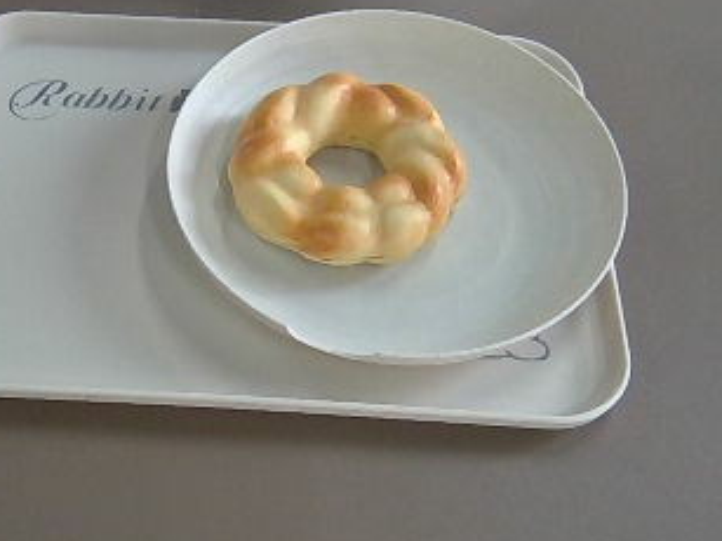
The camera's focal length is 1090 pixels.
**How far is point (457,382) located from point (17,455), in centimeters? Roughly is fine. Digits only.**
18

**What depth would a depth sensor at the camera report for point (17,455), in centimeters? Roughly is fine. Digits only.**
41

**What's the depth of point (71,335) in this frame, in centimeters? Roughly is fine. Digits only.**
45

